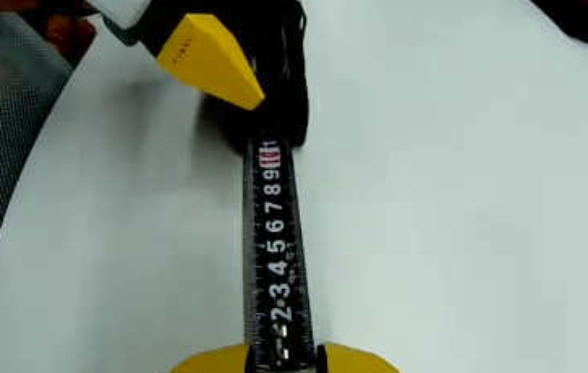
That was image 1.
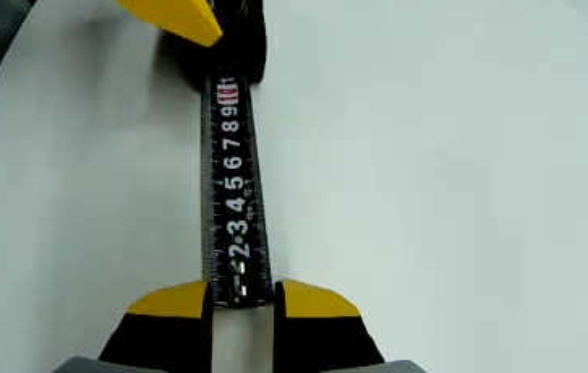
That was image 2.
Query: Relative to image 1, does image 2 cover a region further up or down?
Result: Down.
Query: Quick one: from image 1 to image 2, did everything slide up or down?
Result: Up.
